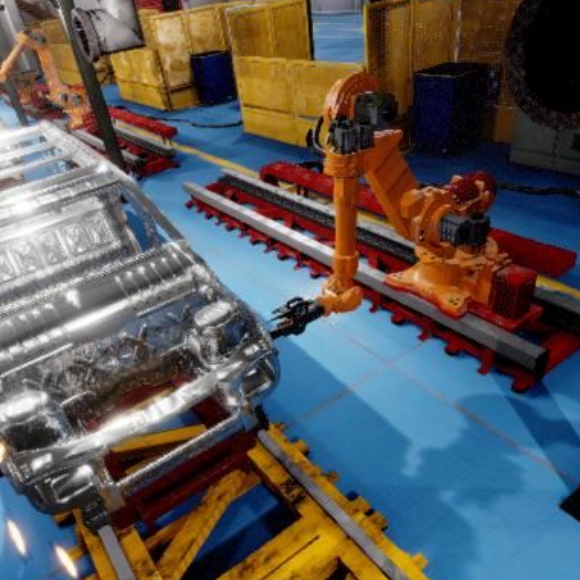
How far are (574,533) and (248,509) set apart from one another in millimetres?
2023

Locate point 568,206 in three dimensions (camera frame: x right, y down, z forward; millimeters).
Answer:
(3523, -1003, 6441)

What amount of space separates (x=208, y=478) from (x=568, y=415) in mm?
2652

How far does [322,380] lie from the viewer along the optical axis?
419 cm

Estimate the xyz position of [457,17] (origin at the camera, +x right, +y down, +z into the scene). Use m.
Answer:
(2.73, -4.39, 8.71)

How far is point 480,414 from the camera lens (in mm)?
3663

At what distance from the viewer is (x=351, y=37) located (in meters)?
22.7

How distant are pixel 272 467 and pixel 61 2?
7.16 metres

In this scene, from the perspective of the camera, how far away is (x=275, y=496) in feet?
10.6

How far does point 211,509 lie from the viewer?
301 cm

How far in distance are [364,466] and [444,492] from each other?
57 centimetres

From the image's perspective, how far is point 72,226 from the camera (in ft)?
17.8

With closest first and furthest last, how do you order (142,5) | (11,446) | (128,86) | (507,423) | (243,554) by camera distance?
(11,446) → (243,554) → (507,423) → (128,86) → (142,5)

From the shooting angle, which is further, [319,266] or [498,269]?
[319,266]

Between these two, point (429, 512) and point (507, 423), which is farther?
point (507, 423)

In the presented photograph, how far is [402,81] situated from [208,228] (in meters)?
4.15

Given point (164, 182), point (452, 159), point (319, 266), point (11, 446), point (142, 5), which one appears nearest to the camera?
point (11, 446)

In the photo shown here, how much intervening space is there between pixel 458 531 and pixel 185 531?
66.9 inches

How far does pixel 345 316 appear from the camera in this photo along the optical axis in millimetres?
4971

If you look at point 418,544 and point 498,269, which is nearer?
point 418,544

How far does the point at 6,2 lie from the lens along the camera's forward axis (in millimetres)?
24433

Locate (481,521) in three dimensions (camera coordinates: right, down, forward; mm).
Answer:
(1195, 1453, 2914)

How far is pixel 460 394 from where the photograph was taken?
3864mm
